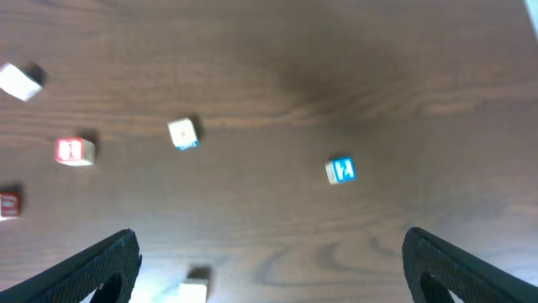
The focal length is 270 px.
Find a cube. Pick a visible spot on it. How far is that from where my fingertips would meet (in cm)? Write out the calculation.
Where the fingertips would meet: at (265, 250), depth ≈ 9.5 cm
Cube: at (76, 148), depth ≈ 35.0 cm
Ahead = object depth − fingertip depth = 35.0 − 9.5 = 25.5 cm
Right of the fingertips ≈ -24.6 cm
Down from the fingertips ≈ -3.7 cm
Straight-line distance = √(ahead² + right² + down²) = √(25.5² + (-24.6)² + (-3.7)²) = 35.6 cm
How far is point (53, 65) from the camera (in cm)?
39.8
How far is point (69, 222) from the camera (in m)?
0.36
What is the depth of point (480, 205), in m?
0.43
